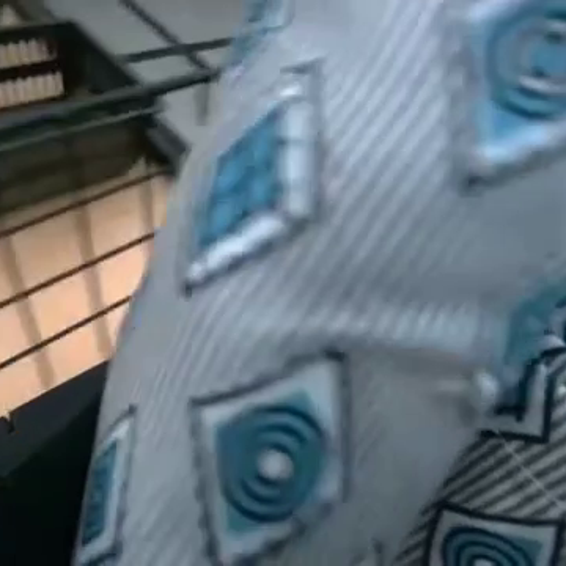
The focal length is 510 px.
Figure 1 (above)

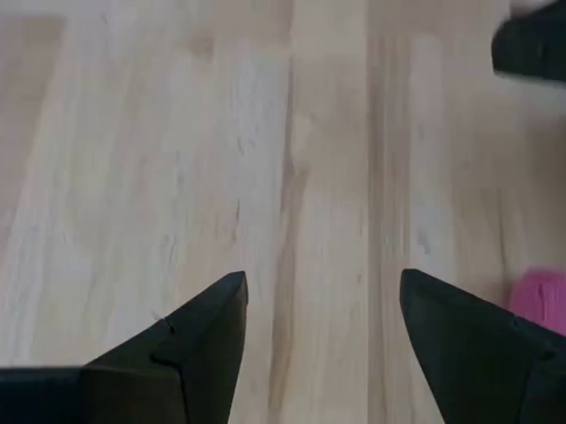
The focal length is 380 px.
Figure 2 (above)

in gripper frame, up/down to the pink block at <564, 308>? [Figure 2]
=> 35 millimetres down
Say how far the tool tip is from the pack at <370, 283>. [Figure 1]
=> about 61 millimetres
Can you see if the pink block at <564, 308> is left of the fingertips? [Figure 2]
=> no
